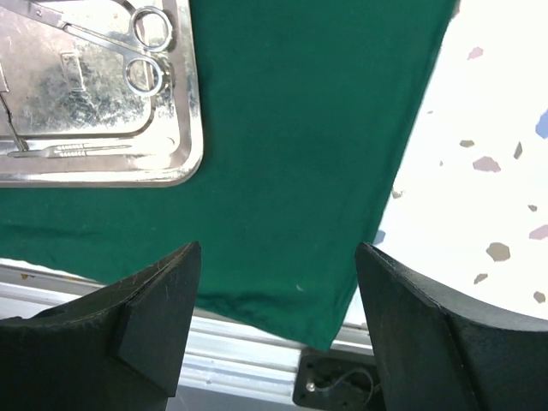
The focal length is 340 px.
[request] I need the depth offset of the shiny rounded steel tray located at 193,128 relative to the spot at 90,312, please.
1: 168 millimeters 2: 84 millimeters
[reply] 1
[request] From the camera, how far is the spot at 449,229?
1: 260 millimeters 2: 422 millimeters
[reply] 1
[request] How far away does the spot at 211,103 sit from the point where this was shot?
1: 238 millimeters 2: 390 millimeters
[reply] 1
